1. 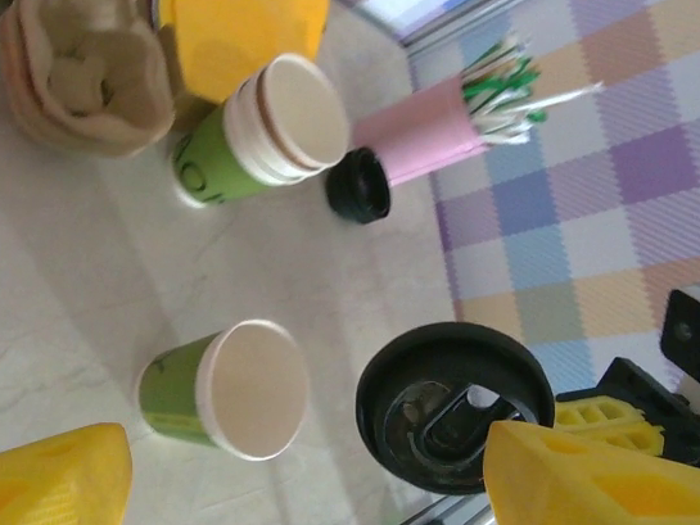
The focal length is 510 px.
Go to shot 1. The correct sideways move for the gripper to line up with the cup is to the left.
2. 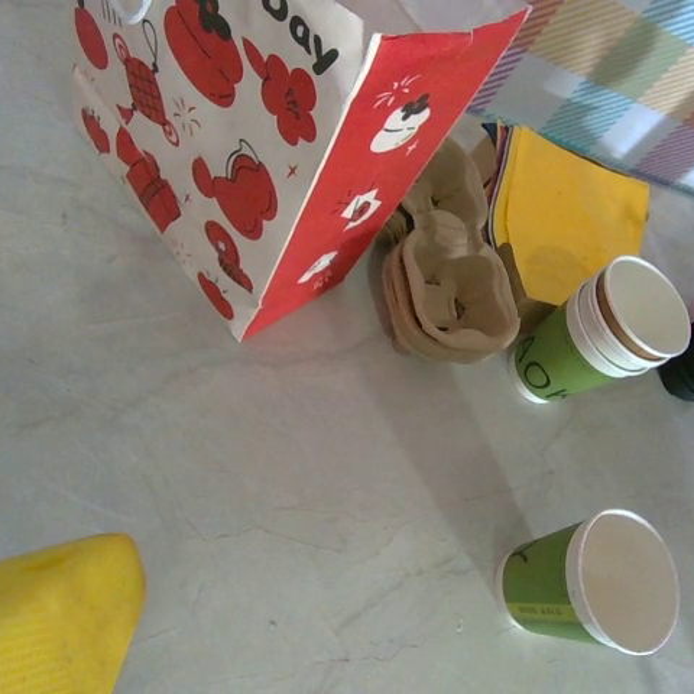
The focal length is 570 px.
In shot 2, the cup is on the right.
